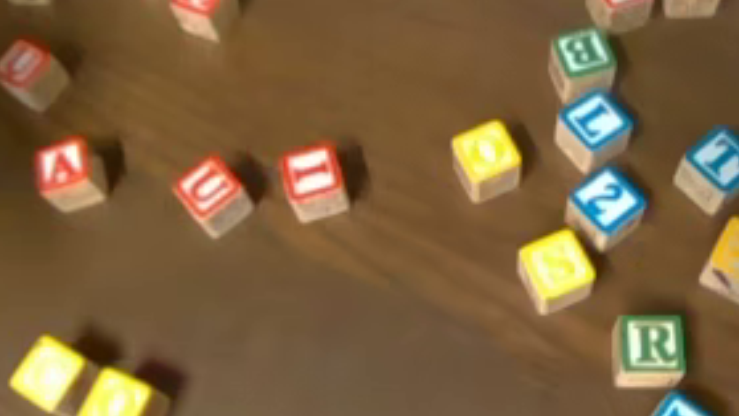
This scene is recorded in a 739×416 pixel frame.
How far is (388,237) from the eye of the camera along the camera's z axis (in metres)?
0.49

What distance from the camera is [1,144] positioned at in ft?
1.80

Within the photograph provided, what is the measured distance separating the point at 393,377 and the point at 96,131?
0.24m

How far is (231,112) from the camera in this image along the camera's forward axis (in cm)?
53.7

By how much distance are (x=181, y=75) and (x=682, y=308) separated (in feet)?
1.09

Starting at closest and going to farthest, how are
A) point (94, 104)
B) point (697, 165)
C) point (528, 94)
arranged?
point (697, 165)
point (528, 94)
point (94, 104)

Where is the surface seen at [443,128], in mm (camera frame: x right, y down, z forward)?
(45, -48, 514)

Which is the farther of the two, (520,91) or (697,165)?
(520,91)

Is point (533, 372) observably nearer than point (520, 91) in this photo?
Yes

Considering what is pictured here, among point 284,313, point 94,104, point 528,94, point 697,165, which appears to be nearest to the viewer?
point 697,165

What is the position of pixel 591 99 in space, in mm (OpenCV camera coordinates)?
(124, -61, 476)

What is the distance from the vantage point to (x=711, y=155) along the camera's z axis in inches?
17.86

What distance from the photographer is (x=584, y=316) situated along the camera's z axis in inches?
18.10

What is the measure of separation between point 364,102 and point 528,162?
10.8 centimetres

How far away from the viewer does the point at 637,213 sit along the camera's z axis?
0.45 meters

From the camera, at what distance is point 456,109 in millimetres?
518

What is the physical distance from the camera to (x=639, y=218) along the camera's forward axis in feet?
1.50

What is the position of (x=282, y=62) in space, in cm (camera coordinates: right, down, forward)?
(-5.6, -9.4, 54.8)

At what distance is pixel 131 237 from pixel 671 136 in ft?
1.06

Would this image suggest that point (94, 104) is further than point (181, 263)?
Yes

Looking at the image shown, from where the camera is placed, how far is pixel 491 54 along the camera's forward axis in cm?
53.0

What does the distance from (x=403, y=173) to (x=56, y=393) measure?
0.728ft

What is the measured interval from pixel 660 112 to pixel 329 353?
23.7 centimetres
